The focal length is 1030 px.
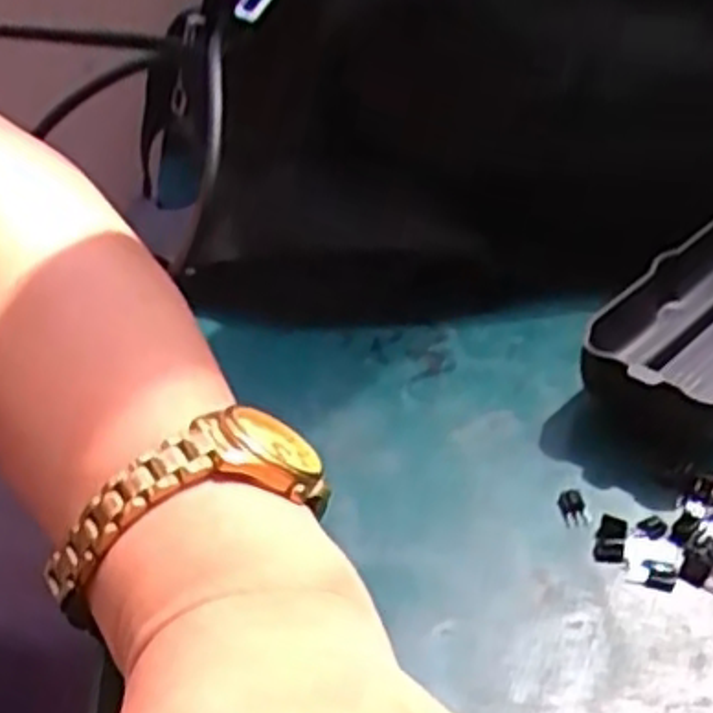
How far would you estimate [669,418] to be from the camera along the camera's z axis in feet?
0.974

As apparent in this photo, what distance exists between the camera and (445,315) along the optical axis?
0.357 m

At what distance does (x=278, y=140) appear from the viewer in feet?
1.144

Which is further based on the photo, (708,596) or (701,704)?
(708,596)

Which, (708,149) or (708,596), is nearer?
(708,596)

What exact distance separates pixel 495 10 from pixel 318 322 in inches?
4.46

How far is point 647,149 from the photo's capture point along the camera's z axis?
327 millimetres

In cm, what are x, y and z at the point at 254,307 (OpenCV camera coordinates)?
(-3.6, -1.6, 35.9)

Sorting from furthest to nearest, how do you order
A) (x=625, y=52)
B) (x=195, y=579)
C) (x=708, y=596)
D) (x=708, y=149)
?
1. (x=625, y=52)
2. (x=708, y=149)
3. (x=708, y=596)
4. (x=195, y=579)

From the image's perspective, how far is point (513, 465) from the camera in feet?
0.999

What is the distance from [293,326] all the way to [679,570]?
0.501 ft

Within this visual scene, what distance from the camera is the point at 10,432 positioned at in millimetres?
262

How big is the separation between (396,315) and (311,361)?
1.37 inches

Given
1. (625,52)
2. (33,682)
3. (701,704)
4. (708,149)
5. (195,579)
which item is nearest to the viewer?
(195,579)

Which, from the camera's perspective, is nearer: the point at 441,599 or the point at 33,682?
the point at 441,599

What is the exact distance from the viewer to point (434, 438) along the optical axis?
314 millimetres

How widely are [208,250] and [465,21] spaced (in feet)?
0.361

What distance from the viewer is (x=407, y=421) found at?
32.1 centimetres

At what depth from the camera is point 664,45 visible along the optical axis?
34.8 cm

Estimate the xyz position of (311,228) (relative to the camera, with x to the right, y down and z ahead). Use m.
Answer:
(-0.015, -0.042, 0.351)

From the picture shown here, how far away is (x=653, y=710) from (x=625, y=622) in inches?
1.02

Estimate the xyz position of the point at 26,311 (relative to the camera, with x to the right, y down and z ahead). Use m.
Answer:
(-0.087, -0.012, 0.268)

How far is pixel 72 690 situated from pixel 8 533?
0.464 feet
